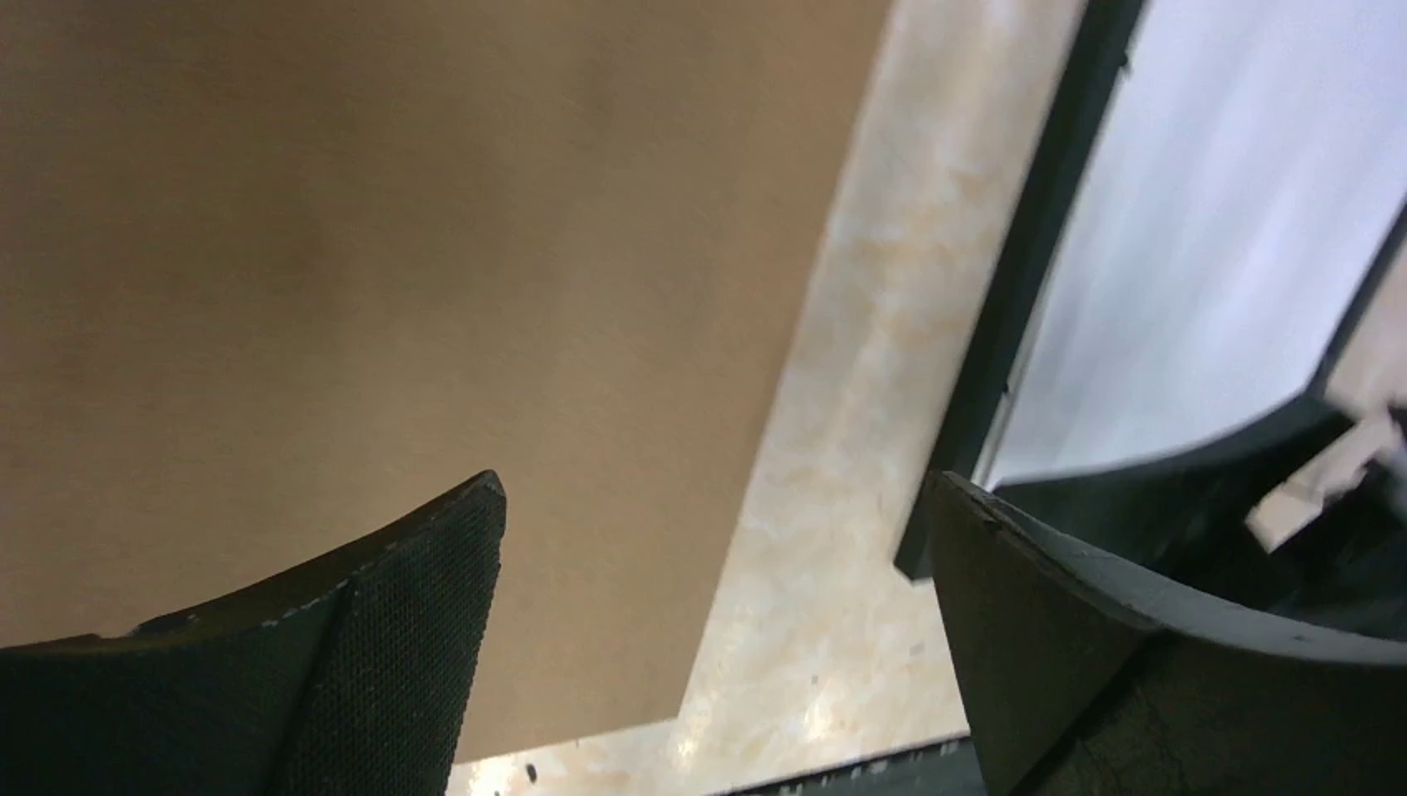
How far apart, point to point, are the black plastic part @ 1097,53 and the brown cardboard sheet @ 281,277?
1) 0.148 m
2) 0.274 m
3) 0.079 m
2
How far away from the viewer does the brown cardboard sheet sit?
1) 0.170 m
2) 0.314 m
1
